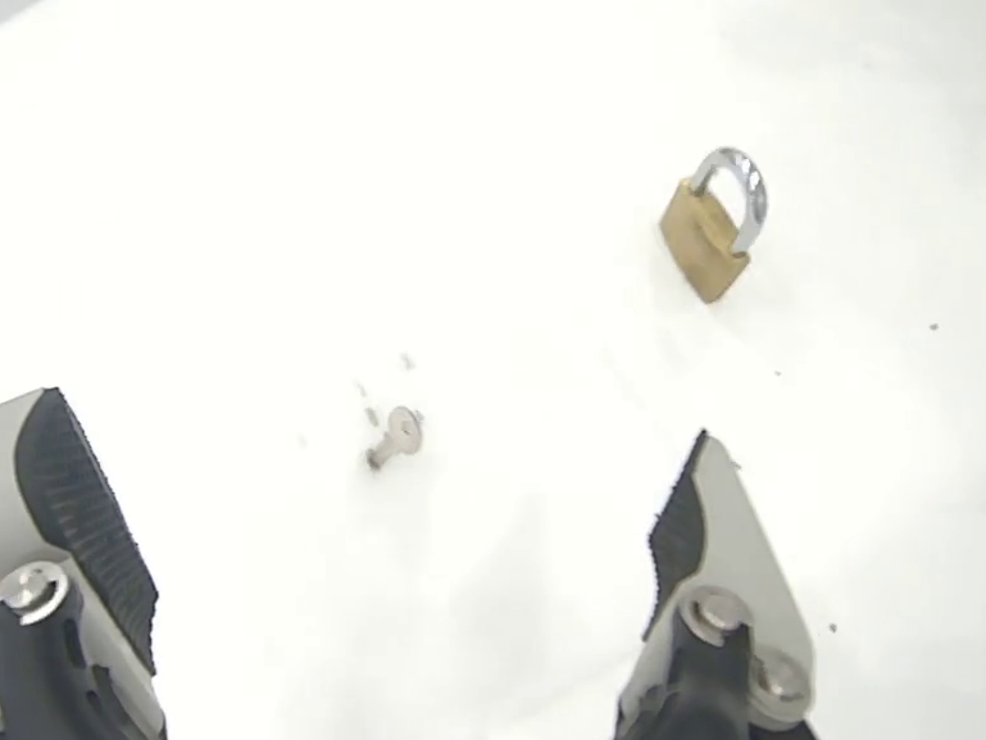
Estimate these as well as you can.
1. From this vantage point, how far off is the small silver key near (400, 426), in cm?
25.8 cm
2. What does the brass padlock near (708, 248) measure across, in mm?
49 mm
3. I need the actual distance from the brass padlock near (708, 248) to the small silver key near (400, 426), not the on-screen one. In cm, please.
14.5 cm
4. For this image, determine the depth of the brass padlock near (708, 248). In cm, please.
24.6 cm
